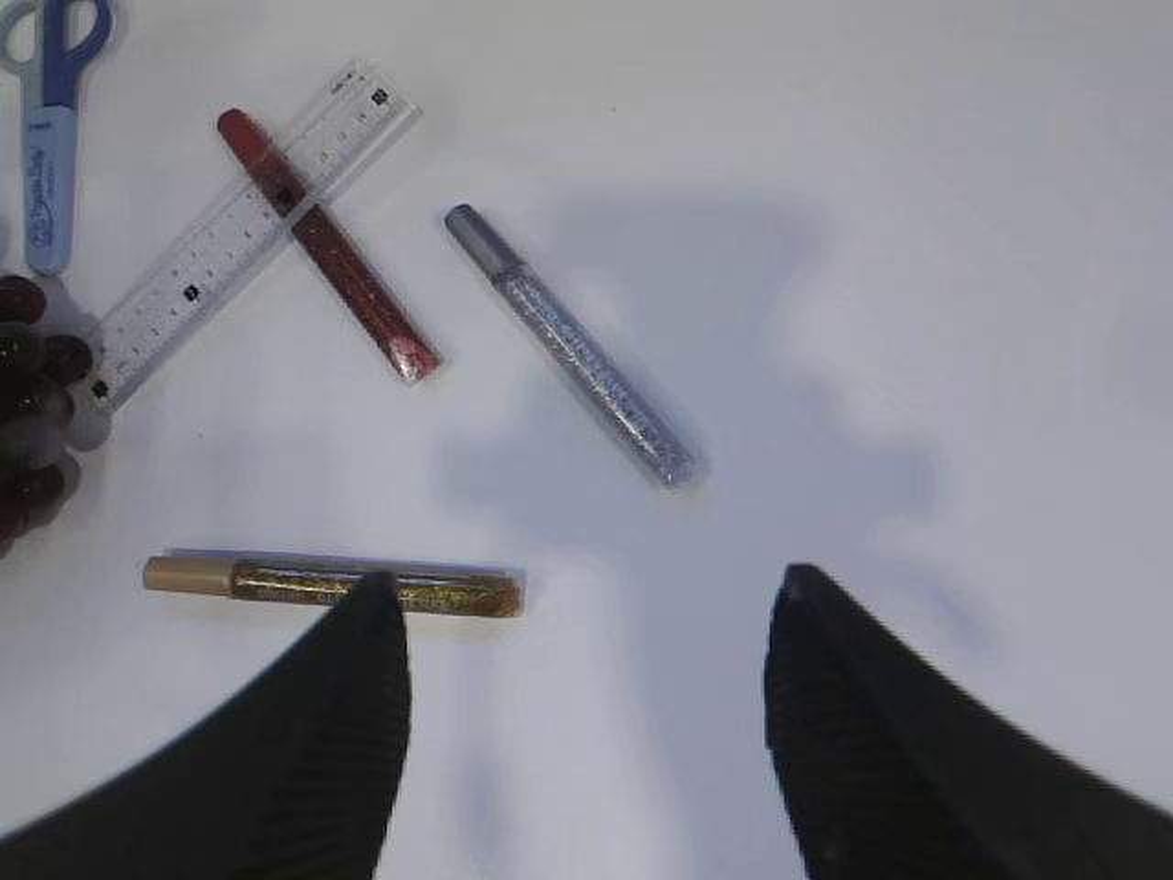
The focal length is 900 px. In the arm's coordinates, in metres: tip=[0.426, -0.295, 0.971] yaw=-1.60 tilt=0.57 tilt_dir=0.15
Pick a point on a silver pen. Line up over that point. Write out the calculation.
Silver pen: at (583, 362)
Where the gripper would land: (632, 553)
Offset right in the picture ≈ -0.016 m
Offset up in the picture ≈ 0.066 m
Picture right, in the arm's axes = (cos(yaw), sin(yaw)) = (cos(-1.60), sin(-1.60)) = (-0.029, -1.000)
Picture up, in the arm's axes = (-sin(yaw), cos(yaw)) = (1.000, -0.029)
Move = offset right × picture right + offset up × picture up = -0.016 × (-0.029, -1.000) + 0.066 × (1.000, -0.029) = (0.066, 0.014) m
New position = tip + move = (0.426, -0.295) + (0.066, 0.014) = (0.492, -0.281) m
Length of the move = √(0.066² + 0.014²) = 0.067 m
Lined up already (within 0.02 m)? 0.067 ≥ 0.02, so no
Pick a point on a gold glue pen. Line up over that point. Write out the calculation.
Gold glue pen: at (453, 591)
Where the gripper would land: (632, 553)
Offset right in the picture ≈ -0.059 m
Offset up in the picture ≈ -0.012 m
Picture right, in the arm's axes = (cos(yaw), sin(yaw)) = (cos(-1.60), sin(-1.60)) = (-0.029, -1.000)
Picture up, in the arm's axes = (-sin(yaw), cos(yaw)) = (1.000, -0.029)
Move = offset right × picture right + offset up × picture up = -0.059 × (-0.029, -1.000) + (-0.012) × (1.000, -0.029) = (-0.010, 0.059) m
New position = tip + move = (0.426, -0.295) + (-0.010, 0.059) = (0.416, -0.236) m
Length of the move = √((-0.010)² + 0.059²) = 0.060 m
Lined up already (within 0.02 m)? 0.060 ≥ 0.02, so no
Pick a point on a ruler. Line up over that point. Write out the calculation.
Ruler: at (360, 110)
Where the gripper would land: (632, 553)
Offset right in the picture ≈ -0.097 m
Offset up in the picture ≈ 0.159 m
Picture right, in the arm's axes = (cos(yaw), sin(yaw)) = (cos(-1.60), sin(-1.60)) = (-0.029, -1.000)
Picture up, in the arm's axes = (-sin(yaw), cos(yaw)) = (1.000, -0.029)
Move = offset right × picture right + offset up × picture up = -0.097 × (-0.029, -1.000) + 0.159 × (1.000, -0.029) = (0.162, 0.092) m
New position = tip + move = (0.426, -0.295) + (0.162, 0.092) = (0.588, -0.203) m
Length of the move = √(0.162² + 0.092²) = 0.186 m
Lined up already (within 0.02 m)? 0.186 ≥ 0.02, so no
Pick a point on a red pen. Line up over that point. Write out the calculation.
Red pen: at (275, 175)
Where the gripper would land: (632, 553)
Offset right in the picture ≈ -0.130 m
Offset up in the picture ≈ 0.139 m
Picture right, in the arm's axes = (cos(yaw), sin(yaw)) = (cos(-1.60), sin(-1.60)) = (-0.029, -1.000)
Picture up, in the arm's axes = (-sin(yaw), cos(yaw)) = (1.000, -0.029)
Move = offset right × picture right + offset up × picture up = -0.130 × (-0.029, -1.000) + 0.139 × (1.000, -0.029) = (0.143, 0.126) m
New position = tip + move = (0.426, -0.295) + (0.143, 0.126) = (0.569, -0.169) m
Length of the move = √(0.143² + 0.126²) = 0.191 m
Lined up already (within 0.02 m)? 0.191 ≥ 0.02, so no
